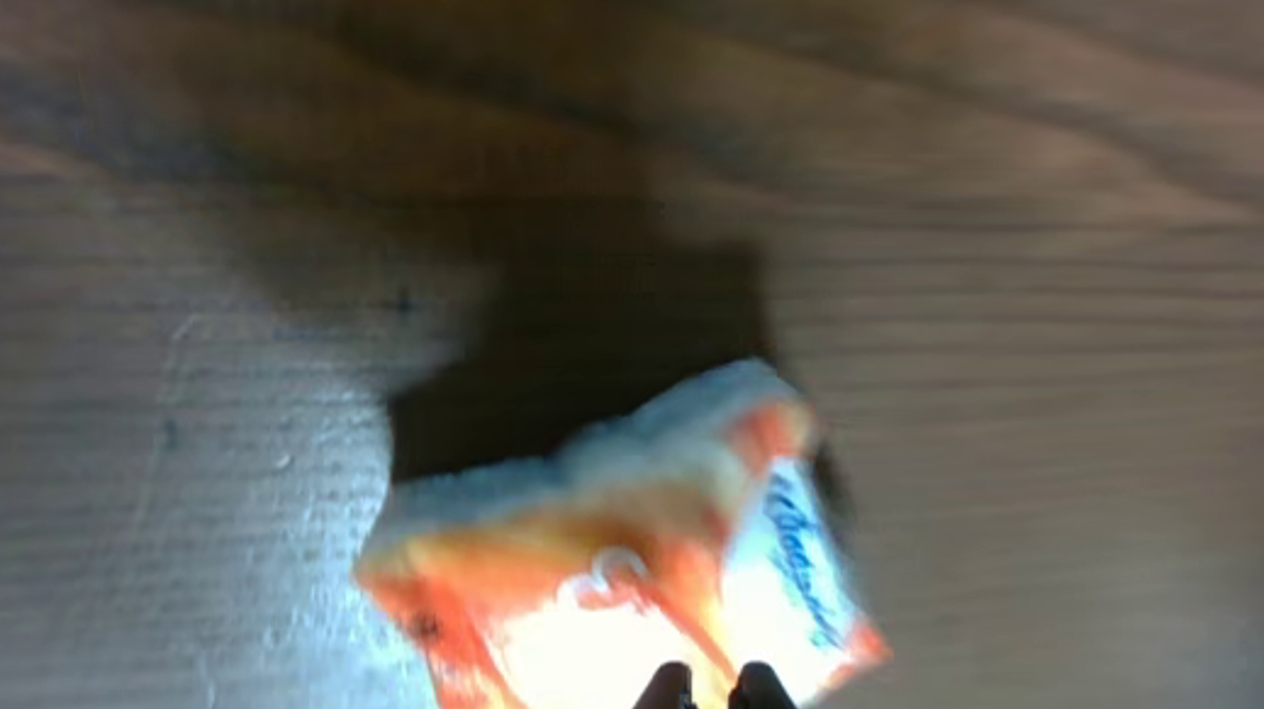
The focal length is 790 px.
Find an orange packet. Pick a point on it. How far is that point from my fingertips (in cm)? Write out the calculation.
Where the fingertips would meet: at (696, 707), depth ≈ 9.5 cm
Orange packet: at (610, 559), depth ≈ 10.5 cm
Forward = object depth - fingertip depth = 10.5 - 9.5 = 1.0 cm
Right of the fingertips ≈ -1.2 cm
Down from the fingertips ≈ -1.6 cm
Distance = √(forward² + right² + down²) = √(1.0² + (-1.2)² + (-1.6)²) = 2.2 cm
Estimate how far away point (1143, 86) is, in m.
0.137
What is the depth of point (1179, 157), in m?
0.145
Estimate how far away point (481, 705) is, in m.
0.110
